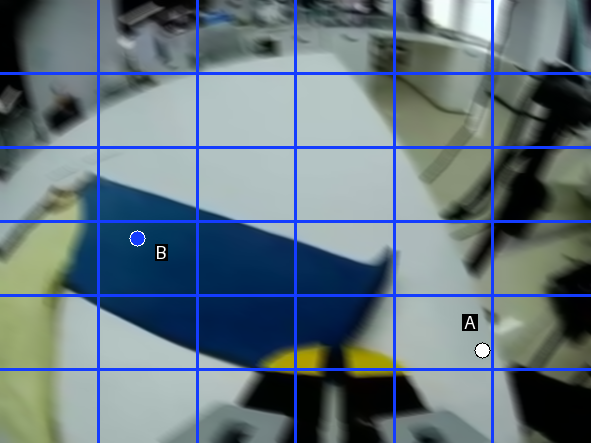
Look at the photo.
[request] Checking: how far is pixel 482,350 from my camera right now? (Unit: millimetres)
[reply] about 114 millimetres
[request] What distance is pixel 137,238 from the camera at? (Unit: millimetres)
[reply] about 218 millimetres
